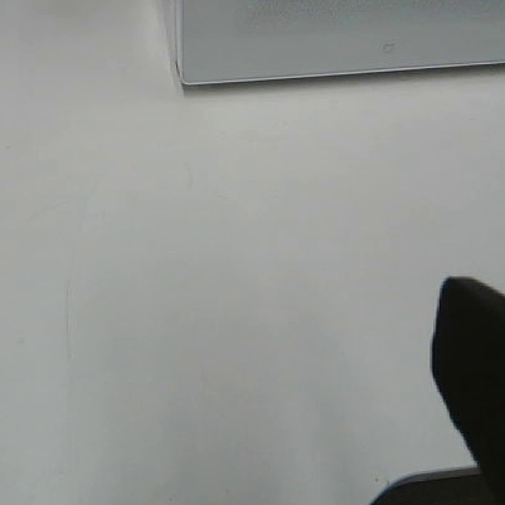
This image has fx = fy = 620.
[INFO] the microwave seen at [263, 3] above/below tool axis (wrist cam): Up: 4.6 centimeters
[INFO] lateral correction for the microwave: Right
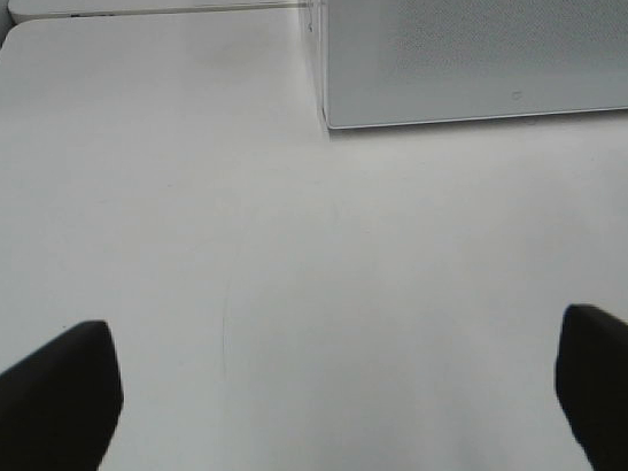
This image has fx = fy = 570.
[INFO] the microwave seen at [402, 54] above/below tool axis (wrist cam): Up: 4.6 centimeters
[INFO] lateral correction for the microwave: Right
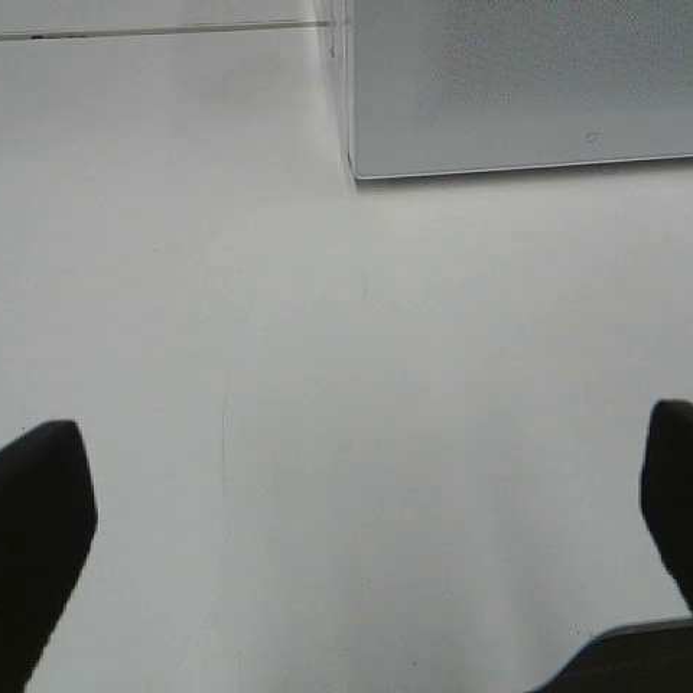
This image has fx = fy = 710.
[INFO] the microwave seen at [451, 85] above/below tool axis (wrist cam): Up: 4.6 centimeters
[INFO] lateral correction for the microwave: Right
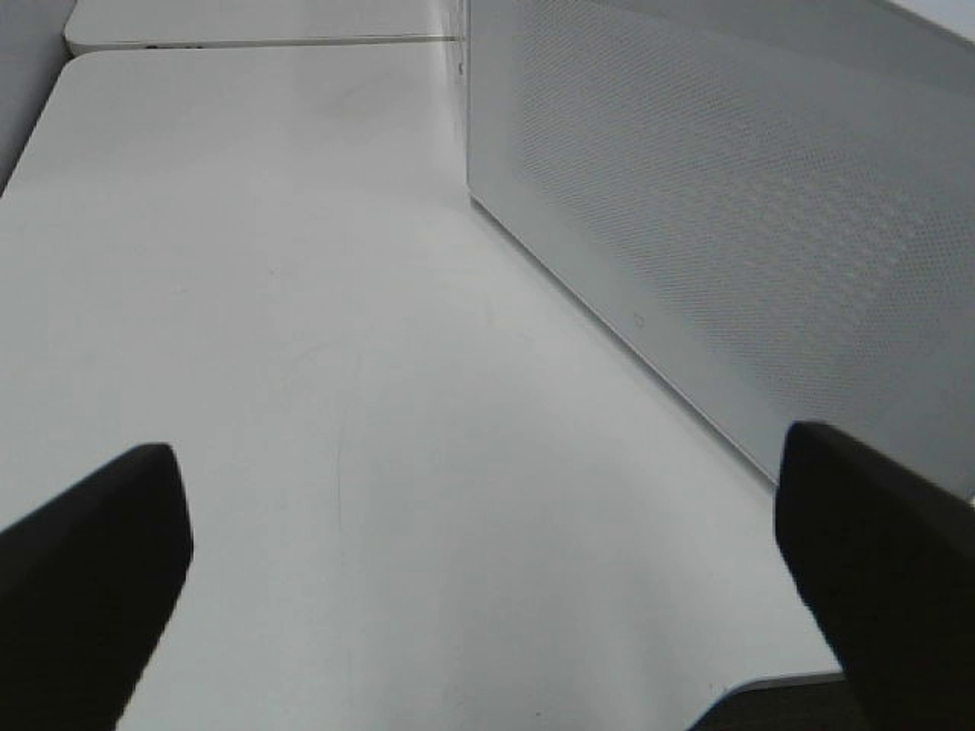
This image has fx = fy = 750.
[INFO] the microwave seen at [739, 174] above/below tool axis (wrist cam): Up: 1.9 centimeters
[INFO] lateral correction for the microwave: Right
